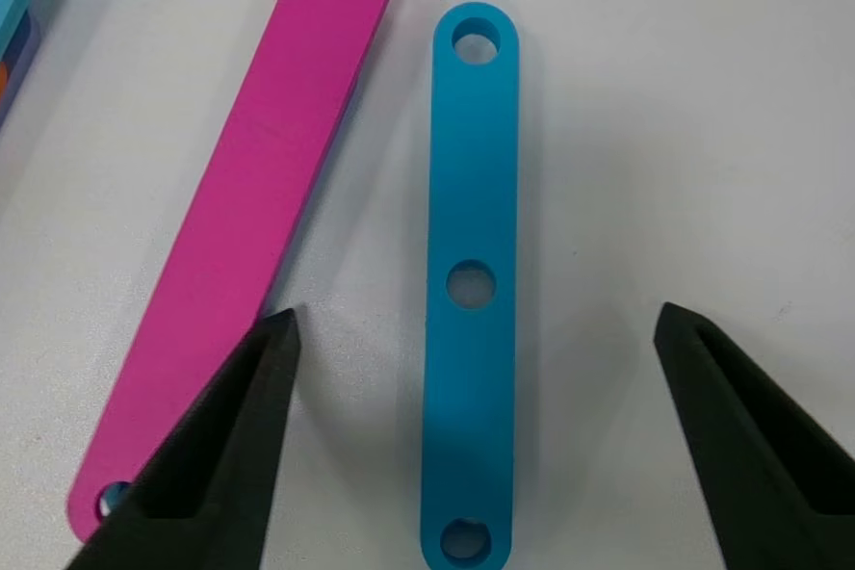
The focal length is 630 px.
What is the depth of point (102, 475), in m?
0.117
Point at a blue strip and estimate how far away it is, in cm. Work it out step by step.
Location: (474, 155)
Opposite edges: (428, 293), (514, 294)
Apparent size = sqrt((514 - 428)**2 + (294 - 293)**2) = 86 px
Real size ~ 1.7 cm
Depth = focal length * real size / apparent size = 630 * 1.7 / 86 = 12.5 cm
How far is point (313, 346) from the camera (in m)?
0.132
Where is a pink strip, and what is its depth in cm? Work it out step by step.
Location: (285, 116)
Opposite edges: (174, 244), (271, 285)
Apparent size = sqrt((271 - 174)**2 + (285 - 244)**2) = 105 px
Real size ~ 2.0 cm
Depth = focal length * real size / apparent size = 630 * 2.0 / 105 = 12.0 cm
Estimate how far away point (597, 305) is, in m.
0.135
